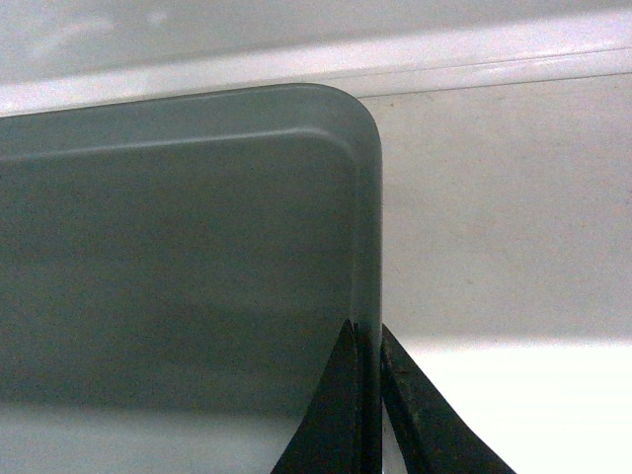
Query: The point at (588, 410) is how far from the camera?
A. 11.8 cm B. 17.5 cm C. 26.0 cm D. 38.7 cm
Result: B. 17.5 cm
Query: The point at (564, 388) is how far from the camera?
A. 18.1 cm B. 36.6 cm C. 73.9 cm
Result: A. 18.1 cm
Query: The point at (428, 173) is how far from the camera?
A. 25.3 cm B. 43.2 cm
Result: A. 25.3 cm
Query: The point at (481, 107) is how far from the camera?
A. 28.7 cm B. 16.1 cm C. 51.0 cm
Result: A. 28.7 cm
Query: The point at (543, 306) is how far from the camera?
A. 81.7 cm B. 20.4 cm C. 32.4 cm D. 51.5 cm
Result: B. 20.4 cm
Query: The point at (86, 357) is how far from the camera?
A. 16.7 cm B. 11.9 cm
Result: B. 11.9 cm
